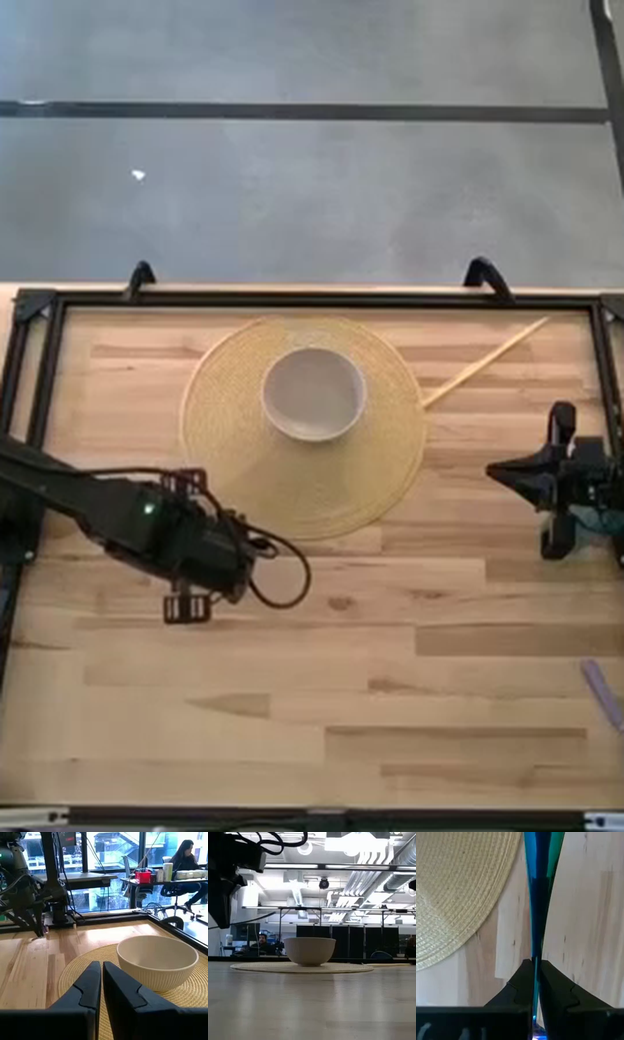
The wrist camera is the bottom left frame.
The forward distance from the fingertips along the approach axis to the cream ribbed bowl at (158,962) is 10.9 inches.
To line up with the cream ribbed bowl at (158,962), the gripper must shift right.
